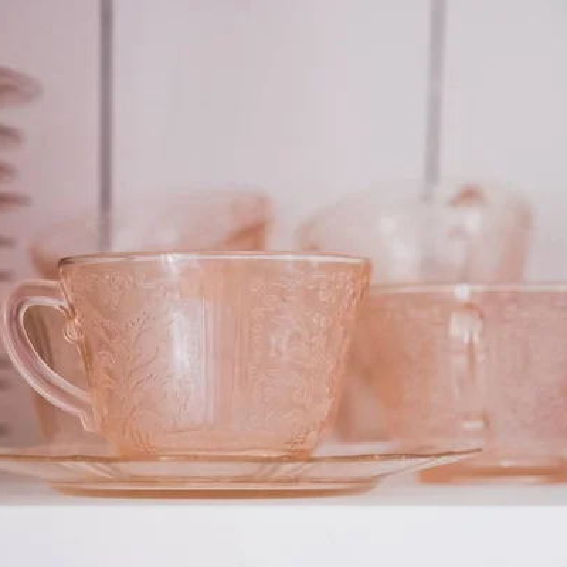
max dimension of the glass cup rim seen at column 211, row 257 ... 90 mm
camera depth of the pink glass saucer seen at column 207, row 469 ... 446 mm
